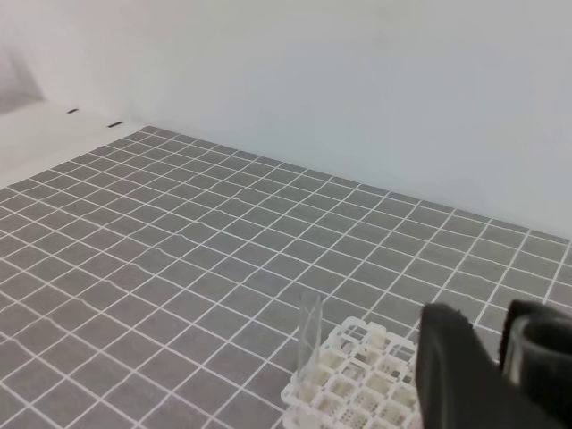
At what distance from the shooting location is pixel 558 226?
67.9 centimetres

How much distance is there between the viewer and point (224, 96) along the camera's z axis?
2.967 feet

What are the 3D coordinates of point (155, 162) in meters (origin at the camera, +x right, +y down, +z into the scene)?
(-0.201, -0.112, 0.902)

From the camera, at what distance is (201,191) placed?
806 mm

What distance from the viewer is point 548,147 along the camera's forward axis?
641 mm

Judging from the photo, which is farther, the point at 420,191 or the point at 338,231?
the point at 420,191

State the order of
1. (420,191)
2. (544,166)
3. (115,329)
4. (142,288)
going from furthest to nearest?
(420,191), (544,166), (142,288), (115,329)

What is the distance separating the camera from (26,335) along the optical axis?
54.9 centimetres

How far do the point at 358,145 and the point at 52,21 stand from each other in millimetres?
701

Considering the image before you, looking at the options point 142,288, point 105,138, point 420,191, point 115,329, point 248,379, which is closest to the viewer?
point 248,379

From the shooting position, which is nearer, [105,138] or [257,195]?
[257,195]

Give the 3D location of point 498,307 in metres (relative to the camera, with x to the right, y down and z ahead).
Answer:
(0.229, 0.081, 0.566)

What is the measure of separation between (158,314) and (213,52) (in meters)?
0.480

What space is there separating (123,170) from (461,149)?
51.5 centimetres

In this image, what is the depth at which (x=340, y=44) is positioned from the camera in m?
0.733

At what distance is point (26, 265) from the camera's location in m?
0.655

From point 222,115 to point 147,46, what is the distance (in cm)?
18.7

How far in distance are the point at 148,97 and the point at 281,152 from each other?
1.002ft

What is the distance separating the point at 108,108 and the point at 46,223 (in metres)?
0.443

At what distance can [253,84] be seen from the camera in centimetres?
85.4

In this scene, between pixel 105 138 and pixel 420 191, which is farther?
pixel 105 138

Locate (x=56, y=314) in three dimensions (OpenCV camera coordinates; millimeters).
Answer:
(-231, 89, 576)

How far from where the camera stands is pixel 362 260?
645 mm
